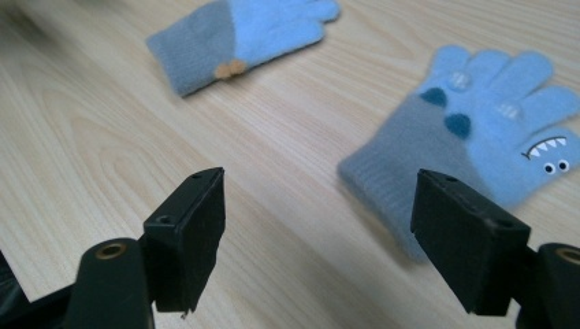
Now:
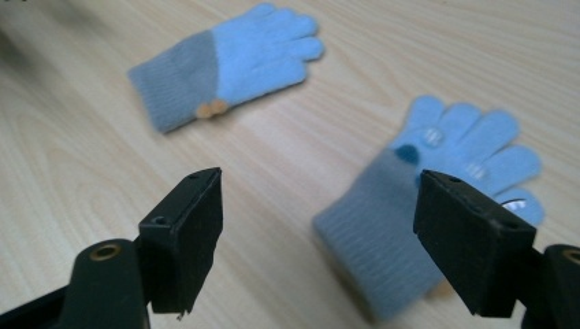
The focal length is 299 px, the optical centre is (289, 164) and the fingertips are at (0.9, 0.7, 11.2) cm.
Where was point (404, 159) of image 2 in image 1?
[431, 102]
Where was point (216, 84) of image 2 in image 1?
[234, 46]
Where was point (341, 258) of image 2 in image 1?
[370, 198]
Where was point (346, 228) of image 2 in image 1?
[375, 169]
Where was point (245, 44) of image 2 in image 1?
[260, 9]
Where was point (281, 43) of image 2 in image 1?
[296, 6]
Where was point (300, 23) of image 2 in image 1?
out of view
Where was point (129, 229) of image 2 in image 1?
[151, 187]
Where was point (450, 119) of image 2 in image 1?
[477, 65]
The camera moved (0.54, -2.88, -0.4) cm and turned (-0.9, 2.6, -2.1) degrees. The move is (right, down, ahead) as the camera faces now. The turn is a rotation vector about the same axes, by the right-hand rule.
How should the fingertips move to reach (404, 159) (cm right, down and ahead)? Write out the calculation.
In image 1: (431, 102)
Lens distortion: small
With the camera's turn undone = (431, 102) rotated by (0.9, -2.6, 2.1) degrees = (417, 103)
Parallax in y = 103 − 159 = -56 px
Pixels from centre = 103 − 164 = -61 px
Depth = (focal length × move down − pixels from centre × move ahead) / parallax = (299 × (-2.88) − (-61) × (-0.4)) / (-56) = (-861.12 − 24.4) / (-56) = -885.52 / (-56) = 15.8 cm
Right of the camera = (x − centre x) × depth / focal length = (404 − 289) × 15.8 / 299 = 6.1 cm
Down from the camera = (y − centre y) × depth / focal length = (159 − 164) × 15.8 / 299 = -0.3 cm
From the fingertips = (right, down, depth) − fingertips = (6.1, -0.3, 15.8) − (0.9, 0.7, 11.2) = (5.2, -1.0, 4.6) cm
Between the fingers? no
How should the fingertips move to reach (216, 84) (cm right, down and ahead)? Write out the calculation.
In image 1: (234, 46)
Lens distortion: small
With the camera's turn undone = (234, 46) rotated by (0.9, -2.6, 2.1) degrees = (224, 37)
Parallax in y = 37 − 84 = -47 px
Pixels from centre = 37 − 164 = -127 px
Depth = (focal length × move down − pixels from centre × move ahead) / parallax = (299 × (-2.88) − (-127) × (-0.4)) / (-47) = (-861.12 − 50.8) / (-47) = -911.92 / (-47) = 19.4 cm
Right of the camera = (x − centre x) × depth / focal length = (216 − 289) × 19.4 / 299 = -4.7 cm
Down from the camera = (y − centre y) × depth / focal length = (84 − 164) × 19.4 / 299 = -5.2 cm
From the fingertips = (right, down, depth) − fingertips = (-4.7, -5.2, 19.4) − (0.9, 0.7, 11.2) = (-5.6, -5.9, 8.2) cm
Between the fingers? no
